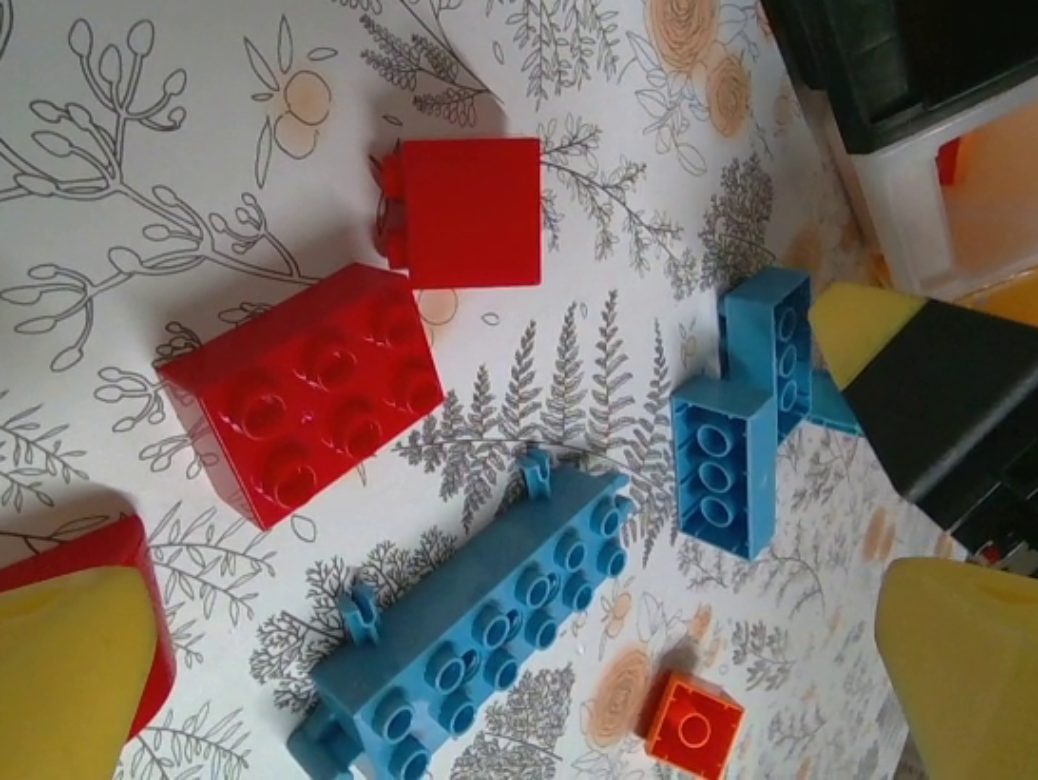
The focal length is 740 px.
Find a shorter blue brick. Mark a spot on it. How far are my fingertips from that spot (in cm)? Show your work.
Where the fingertips would meet: at (516, 595), depth ≈ 9.4 cm
Shorter blue brick: at (727, 446), depth ≈ 26.3 cm
Ahead = object depth - fingertip depth = 26.3 - 9.4 = 16.9 cm
Right of the fingertips ≈ 7.8 cm
Down from the fingertips ≈ 0.9 cm
Straight-line distance = √(ahead² + right² + down²) = √(16.9² + 7.8² + 0.9²) = 18.6 cm
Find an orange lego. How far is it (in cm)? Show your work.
Pixel: (692, 733)
Edges: (654, 714), (734, 740)
Size in the image = √((734 - 654)² + (740 - 714)²) = 84 px
Real size ≈ 3.4 cm
Distance = focal length · real size / size in the image = 740 · 3.4 / 84 = 30.0 cm
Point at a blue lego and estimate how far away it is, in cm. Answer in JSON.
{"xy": [765, 312], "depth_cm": 26.9}
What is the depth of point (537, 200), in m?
0.16
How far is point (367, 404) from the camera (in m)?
0.15
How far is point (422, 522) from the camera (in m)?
0.19
